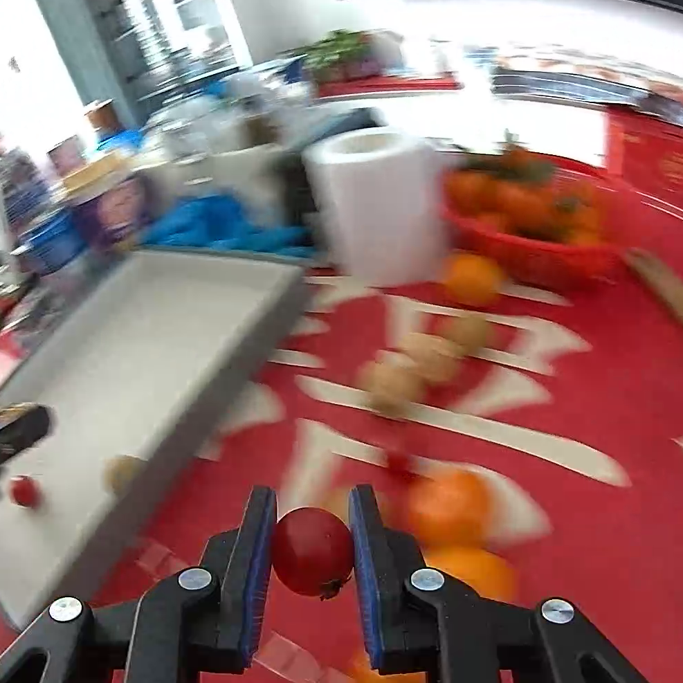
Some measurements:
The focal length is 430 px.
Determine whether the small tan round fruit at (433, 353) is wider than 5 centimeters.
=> no
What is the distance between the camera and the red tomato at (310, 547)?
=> 10.0 centimeters
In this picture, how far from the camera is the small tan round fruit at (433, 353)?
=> 21.5 centimeters
